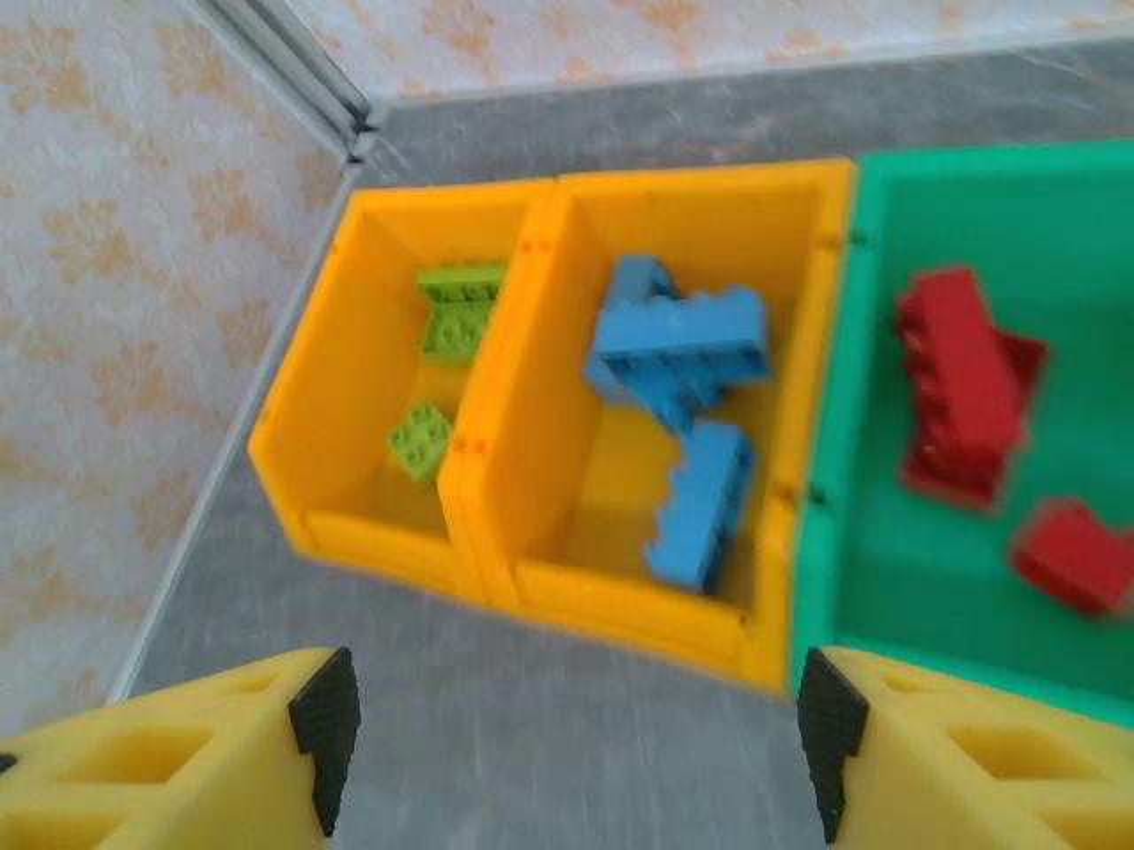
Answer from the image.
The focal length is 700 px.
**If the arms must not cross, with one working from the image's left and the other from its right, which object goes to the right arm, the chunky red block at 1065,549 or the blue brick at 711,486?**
The chunky red block.

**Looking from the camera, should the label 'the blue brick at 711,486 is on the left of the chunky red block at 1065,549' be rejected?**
No.

